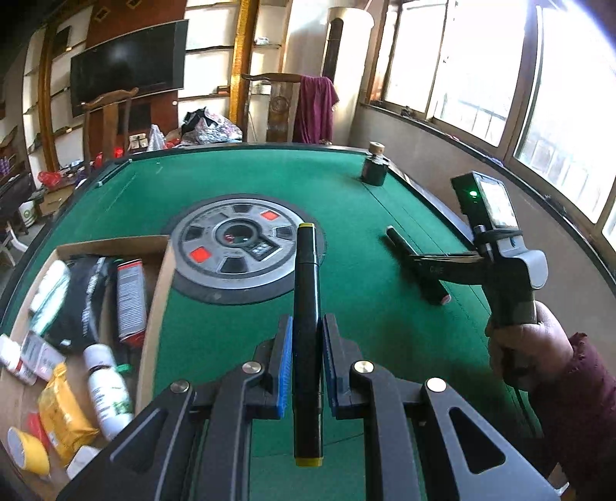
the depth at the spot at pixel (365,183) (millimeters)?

approximately 499 millimetres

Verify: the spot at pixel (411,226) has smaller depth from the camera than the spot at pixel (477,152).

yes

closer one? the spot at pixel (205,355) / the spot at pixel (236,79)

the spot at pixel (205,355)

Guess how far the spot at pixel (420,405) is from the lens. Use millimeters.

approximately 62 millimetres

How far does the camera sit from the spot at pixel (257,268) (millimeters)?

approximately 263 millimetres

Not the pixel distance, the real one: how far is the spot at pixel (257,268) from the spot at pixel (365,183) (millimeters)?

approximately 351 millimetres

